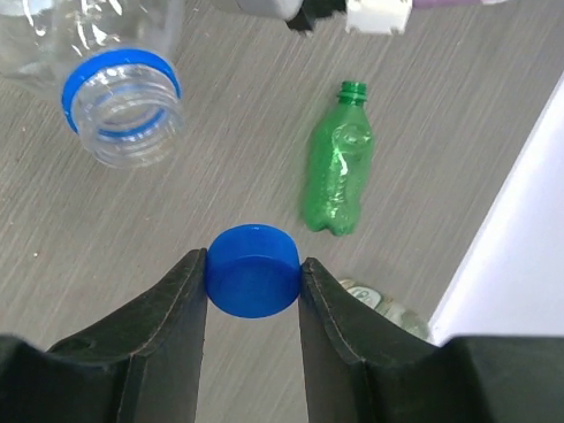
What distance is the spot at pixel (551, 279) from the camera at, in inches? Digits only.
24.8

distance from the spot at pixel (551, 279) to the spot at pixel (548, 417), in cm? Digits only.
69.9

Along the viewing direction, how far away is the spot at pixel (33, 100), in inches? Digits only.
13.4

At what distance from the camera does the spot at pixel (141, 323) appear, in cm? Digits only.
8.6

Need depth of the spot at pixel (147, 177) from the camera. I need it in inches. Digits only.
15.9

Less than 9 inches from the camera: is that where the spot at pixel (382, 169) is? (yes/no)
no

